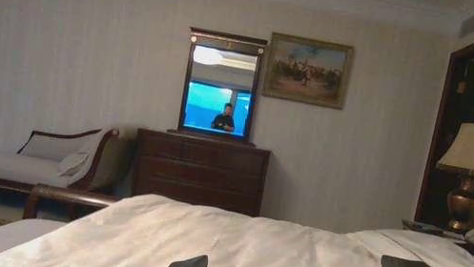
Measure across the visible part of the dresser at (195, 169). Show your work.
Real size: about 109.9 cm
Opposite edges: (136, 158), (263, 182)
Size in the image = sqrt((263 - 136)^2 + (182 - 158)^2) = 129 px
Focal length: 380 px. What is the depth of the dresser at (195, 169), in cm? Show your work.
Distance = focal length * real size / size in the image = 380 * 109.9 / 129 = 323.7 cm
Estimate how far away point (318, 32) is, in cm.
356.8
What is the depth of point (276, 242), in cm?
139.7
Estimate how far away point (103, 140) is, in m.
2.93
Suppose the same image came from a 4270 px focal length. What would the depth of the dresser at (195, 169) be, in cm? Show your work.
Distance = focal length * real size / size in the image = 4270 * 109.9 / 129 = 3637.8 cm
